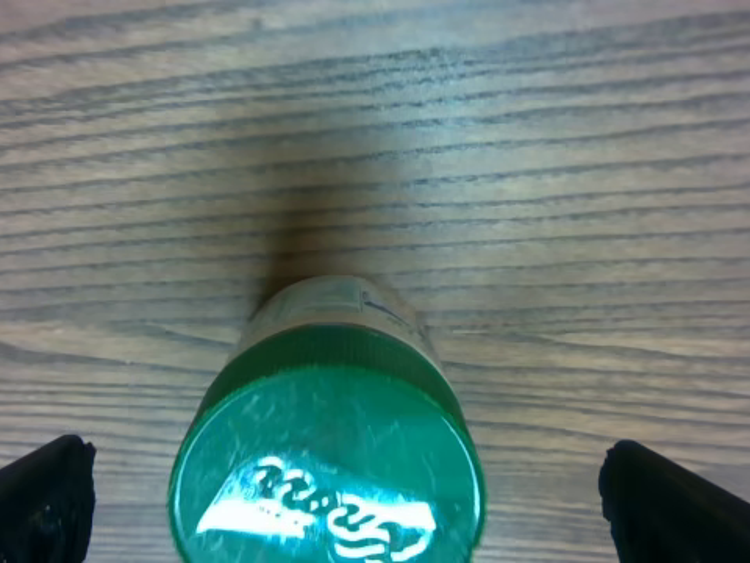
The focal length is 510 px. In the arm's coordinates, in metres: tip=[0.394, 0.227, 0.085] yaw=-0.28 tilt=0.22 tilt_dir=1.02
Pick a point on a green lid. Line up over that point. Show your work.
Green lid: pixel (325, 474)
Going straight down, the gripper lands at: (359, 457)
Error right in the image ≈ -0.006 m
Error up in the image ≈ -0.004 m
Image right, in the arm's axes = (cos(yaw), sin(yaw)) = (cos(-0.28), sin(-0.28)) = (0.961, -0.276)
Image up, in the arm's axes = (-sin(yaw), cos(yaw)) = (0.276, 0.961)
Move = error right · image right + error up · image up = -0.006 · (0.961, -0.276) + (-0.004) · (0.276, 0.961) = (-0.007, -0.002) m
Goal = tip + move = (0.394, 0.227) + (-0.007, -0.002) = (0.387, 0.225) m
Length of the move = √((-0.007)² + (-0.002)²) = 0.007 m
Lined up already (within 0.02 m)? 0.007 < 0.02, so yes
